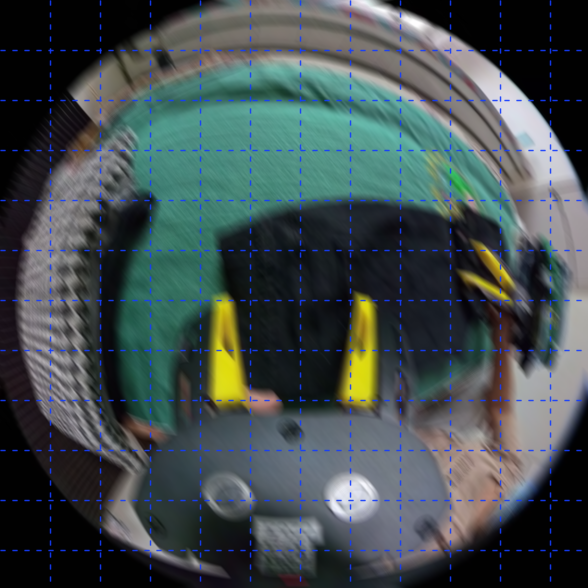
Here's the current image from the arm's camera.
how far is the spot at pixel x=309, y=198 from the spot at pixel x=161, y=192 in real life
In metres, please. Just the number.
0.282

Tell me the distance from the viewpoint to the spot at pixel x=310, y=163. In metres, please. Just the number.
0.266

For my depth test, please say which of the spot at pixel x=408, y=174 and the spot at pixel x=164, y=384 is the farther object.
spot at pixel x=408, y=174

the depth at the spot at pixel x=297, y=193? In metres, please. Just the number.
0.266

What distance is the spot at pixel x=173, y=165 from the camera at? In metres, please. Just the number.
0.225

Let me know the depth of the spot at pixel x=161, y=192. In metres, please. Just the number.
0.227

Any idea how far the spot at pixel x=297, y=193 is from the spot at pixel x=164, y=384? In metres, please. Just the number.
0.419

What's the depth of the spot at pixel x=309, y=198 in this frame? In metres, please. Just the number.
0.268

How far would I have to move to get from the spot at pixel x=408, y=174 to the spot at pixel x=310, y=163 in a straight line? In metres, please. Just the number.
0.259

